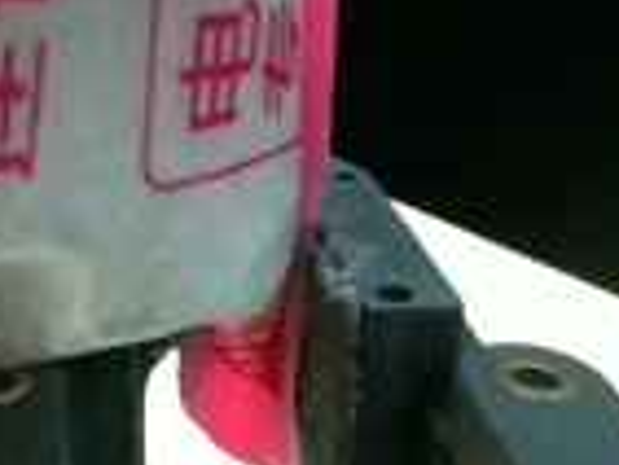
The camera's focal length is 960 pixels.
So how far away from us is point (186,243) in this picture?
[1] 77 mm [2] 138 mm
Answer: 1
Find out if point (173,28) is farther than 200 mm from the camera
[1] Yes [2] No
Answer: 2
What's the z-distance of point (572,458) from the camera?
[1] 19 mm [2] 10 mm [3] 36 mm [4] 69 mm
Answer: 4
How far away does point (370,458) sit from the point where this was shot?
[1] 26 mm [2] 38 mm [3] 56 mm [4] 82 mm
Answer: 4
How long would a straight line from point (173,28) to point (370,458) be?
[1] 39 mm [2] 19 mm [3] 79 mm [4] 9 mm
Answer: 1
